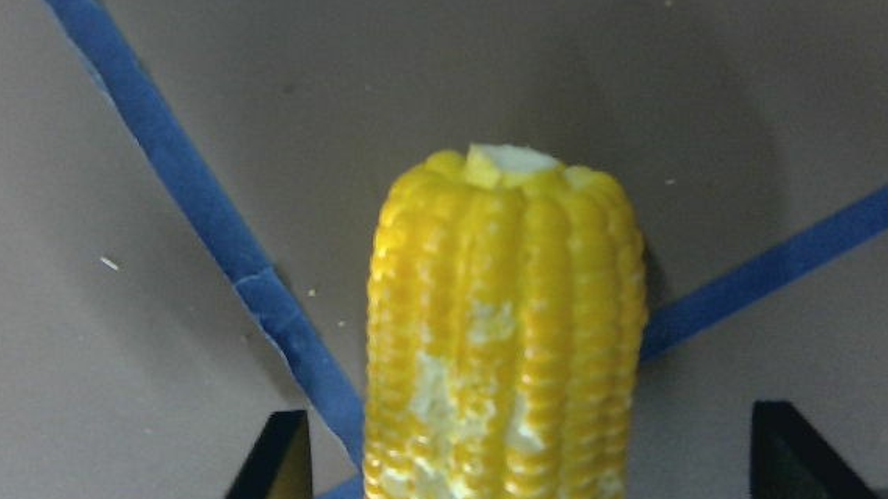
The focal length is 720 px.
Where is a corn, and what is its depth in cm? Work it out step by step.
Position in the image: (507, 278)
Edge pixels: (369, 338), (639, 345)
Apparent size = √((639 - 369)² + (345 - 338)²) = 270 px
Real size ≈ 4.7 cm
Depth = focal length · real size / apparent size = 720 · 4.7 / 270 = 12.5 cm
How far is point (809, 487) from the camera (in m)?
0.119
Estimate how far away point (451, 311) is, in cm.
11.7
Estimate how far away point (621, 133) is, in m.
0.161
